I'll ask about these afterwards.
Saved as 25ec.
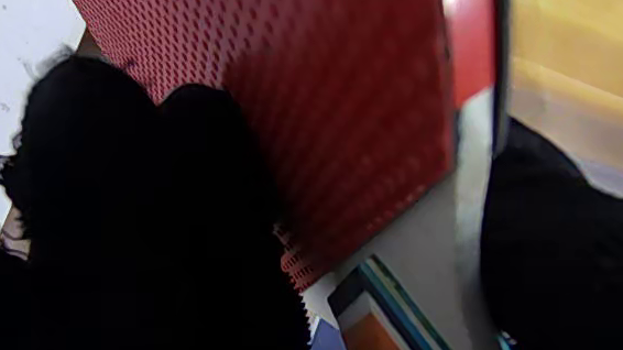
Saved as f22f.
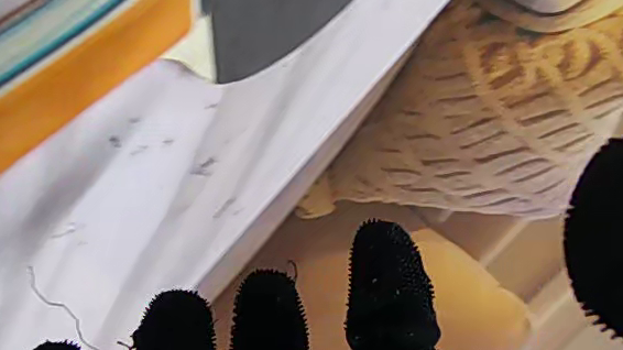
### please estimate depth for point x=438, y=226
484 millimeters

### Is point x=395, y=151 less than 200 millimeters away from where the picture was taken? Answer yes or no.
no

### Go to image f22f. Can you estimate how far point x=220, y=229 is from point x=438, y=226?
198 millimeters

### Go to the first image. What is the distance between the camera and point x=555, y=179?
75 millimeters

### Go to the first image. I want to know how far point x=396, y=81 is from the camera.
72 millimeters

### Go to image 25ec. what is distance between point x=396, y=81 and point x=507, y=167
19 millimeters

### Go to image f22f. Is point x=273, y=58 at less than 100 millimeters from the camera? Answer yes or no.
no

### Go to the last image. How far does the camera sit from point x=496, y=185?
474 millimeters

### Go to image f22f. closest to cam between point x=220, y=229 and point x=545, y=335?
point x=220, y=229

